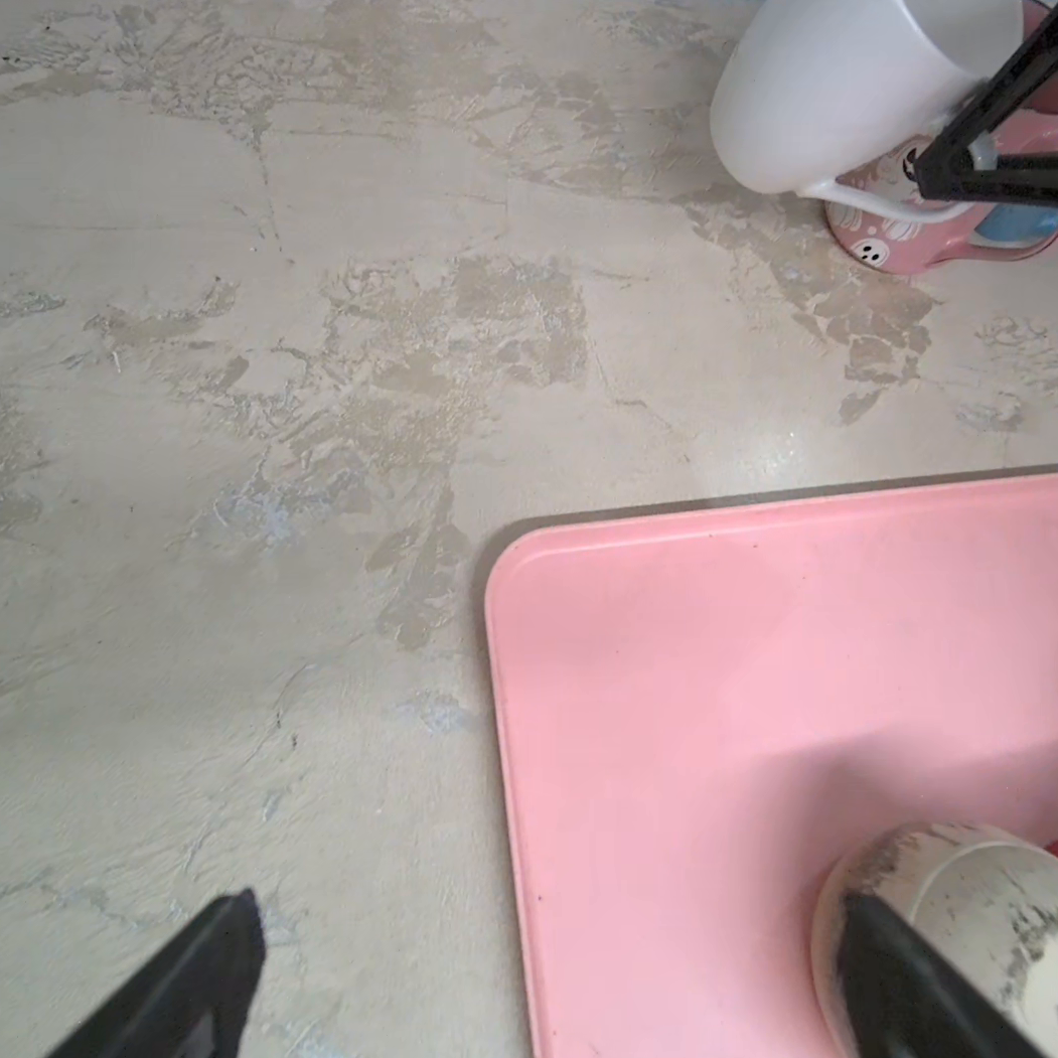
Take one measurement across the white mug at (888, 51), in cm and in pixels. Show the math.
Real size ≈ 8.9 cm
Edge pixels: (759, 10), (981, 81)
Size in pixels = √((981 - 759)² + (81 - 10)²) = 233 px
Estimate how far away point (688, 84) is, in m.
0.469
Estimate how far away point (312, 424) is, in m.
0.336
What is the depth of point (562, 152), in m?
0.428
